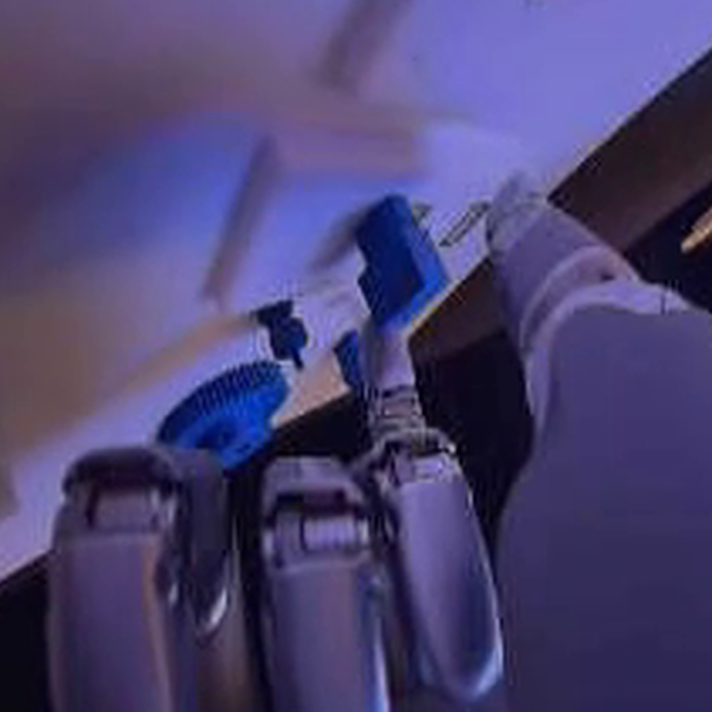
Camera-to-point at (497, 28) range? Reply in plain English. -> Approximately 9 centimetres.
is the camera less than 20 centimetres away from the point at (291, 106)
(Y/N) -> Y
Depth of the point at (477, 52) from the viewer? Reply in plain English. -> It's about 9 centimetres away.
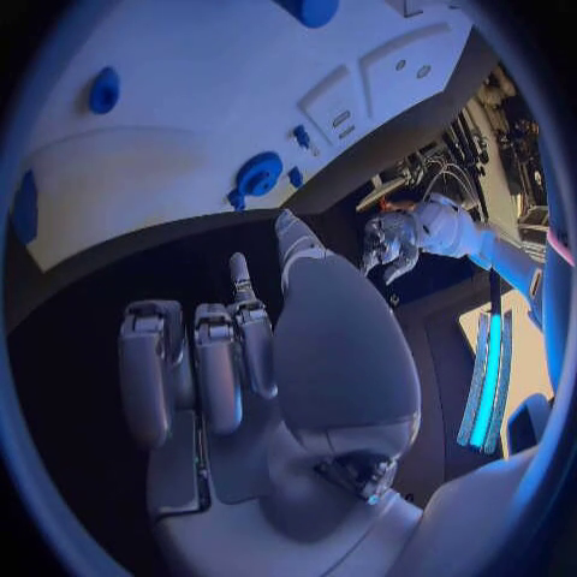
Camera-to-point at (362, 124) range? Reply in plain English. -> Approximately 17 centimetres.
is the camera less than 20 centimetres away from the point at (192, 191)
(Y/N) -> Y
Depth of the point at (283, 173) from the viewer? Reply in plain English. -> It's about 22 centimetres away.
